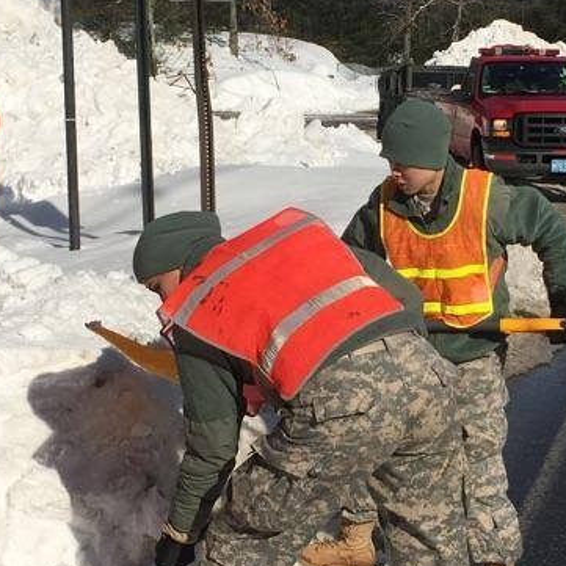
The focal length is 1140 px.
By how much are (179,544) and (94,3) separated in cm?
2517

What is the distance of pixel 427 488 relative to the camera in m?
3.07

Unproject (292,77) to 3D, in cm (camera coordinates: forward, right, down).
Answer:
(3453, 29, -623)

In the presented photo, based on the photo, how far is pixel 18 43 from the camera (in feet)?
50.4

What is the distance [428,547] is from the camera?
3.11 m

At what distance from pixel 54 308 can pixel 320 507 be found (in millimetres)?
2534

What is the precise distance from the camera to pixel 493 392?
13.2ft

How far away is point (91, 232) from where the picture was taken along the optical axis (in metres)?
9.75

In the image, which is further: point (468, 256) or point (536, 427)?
point (536, 427)

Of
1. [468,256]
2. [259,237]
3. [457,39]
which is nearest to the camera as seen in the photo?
[259,237]

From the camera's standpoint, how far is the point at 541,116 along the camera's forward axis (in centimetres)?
1421

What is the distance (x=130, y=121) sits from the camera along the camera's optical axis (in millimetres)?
13328

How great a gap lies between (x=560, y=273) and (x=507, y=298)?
246mm

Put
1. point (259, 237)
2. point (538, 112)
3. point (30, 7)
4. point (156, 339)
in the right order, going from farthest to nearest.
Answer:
point (30, 7), point (538, 112), point (156, 339), point (259, 237)

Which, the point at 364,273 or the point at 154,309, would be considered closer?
the point at 364,273

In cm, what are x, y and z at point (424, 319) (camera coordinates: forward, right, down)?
(351, 44, 11)

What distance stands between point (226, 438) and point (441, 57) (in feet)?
130

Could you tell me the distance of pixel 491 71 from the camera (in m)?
15.6

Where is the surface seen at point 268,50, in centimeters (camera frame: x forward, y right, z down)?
(3760, -46, -766)

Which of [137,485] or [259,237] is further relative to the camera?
[137,485]

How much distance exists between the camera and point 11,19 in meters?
16.6

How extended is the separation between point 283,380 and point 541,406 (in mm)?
4150

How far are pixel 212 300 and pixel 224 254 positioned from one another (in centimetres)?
14
